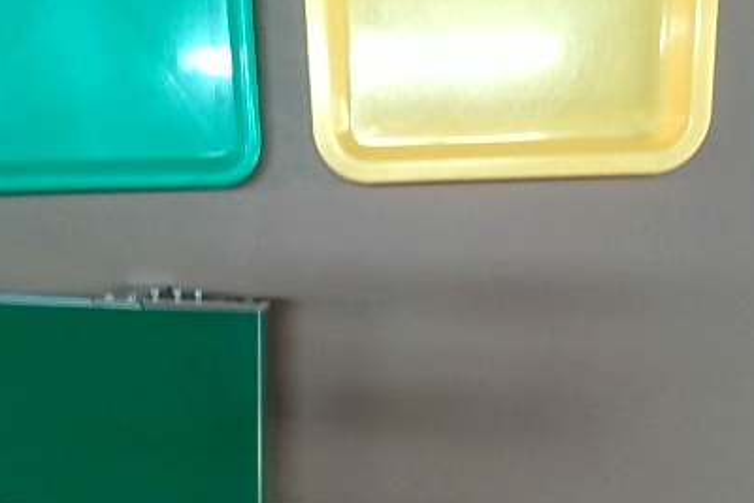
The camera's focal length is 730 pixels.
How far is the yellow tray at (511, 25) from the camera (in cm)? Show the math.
Actual span ≈ 26.6 cm
Edge pixels: (310, 28), (715, 28)
Span in pixels = 715 - 310 = 405 px
Depth = focal length × actual span / span in pixels = 730 × 26.6 / 405 = 47.9 cm
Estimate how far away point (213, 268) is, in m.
0.539
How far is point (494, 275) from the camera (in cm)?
53.5
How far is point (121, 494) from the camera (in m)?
0.507
